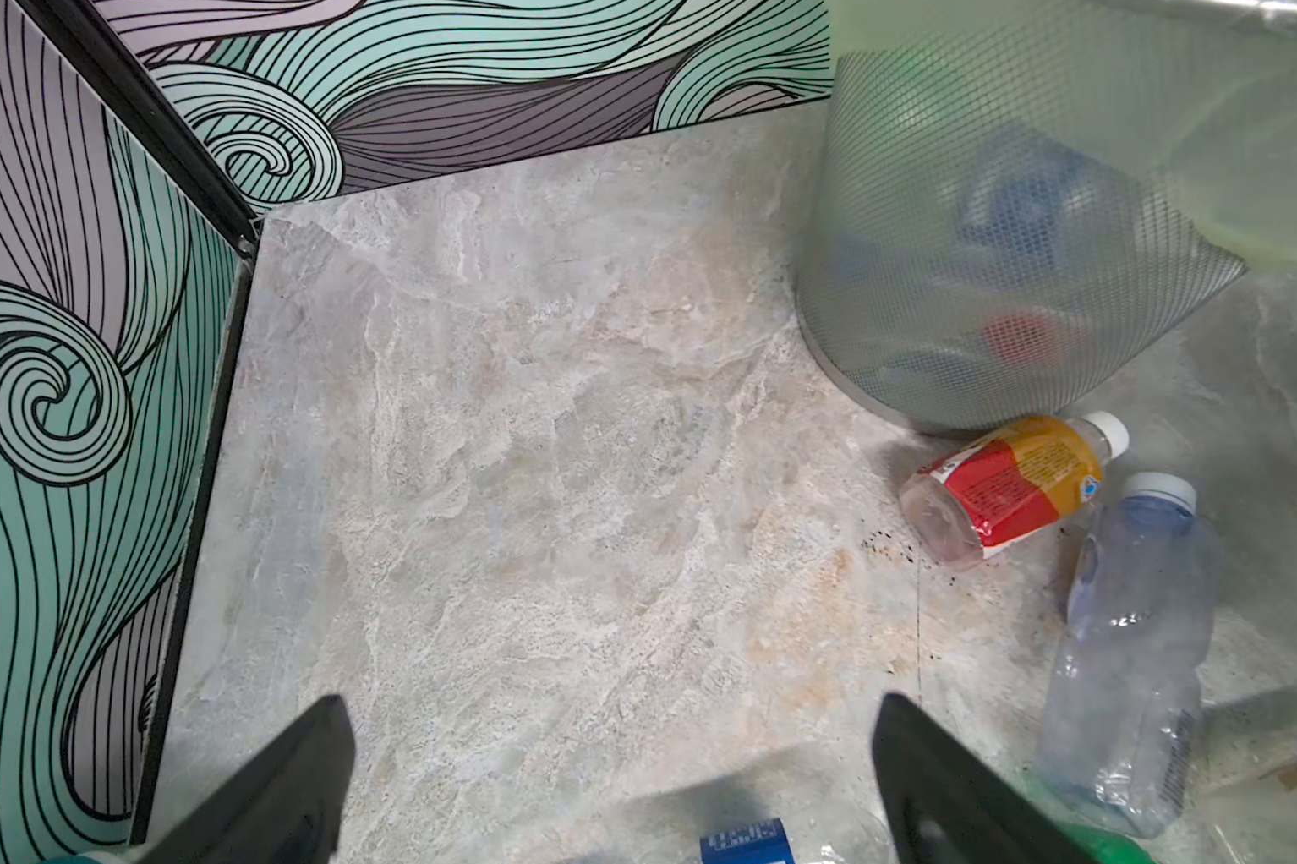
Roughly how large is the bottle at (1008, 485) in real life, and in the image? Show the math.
Real span ≈ 14.1 cm
Endpoints: (916, 532), (1124, 427)
Apparent span = √((1124 − 916)² + (532 − 427)²) = 233 px
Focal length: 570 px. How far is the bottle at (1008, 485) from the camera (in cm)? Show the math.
Distance = focal length × real span ÷ apparent span = 570 × 14.1 ÷ 233 = 34.5 cm
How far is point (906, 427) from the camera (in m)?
0.396
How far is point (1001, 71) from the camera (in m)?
0.207
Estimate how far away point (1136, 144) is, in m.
0.197
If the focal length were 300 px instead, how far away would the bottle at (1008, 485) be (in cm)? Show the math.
Distance = focal length × real span ÷ apparent span = 300 × 14.1 ÷ 233 = 18.2 cm
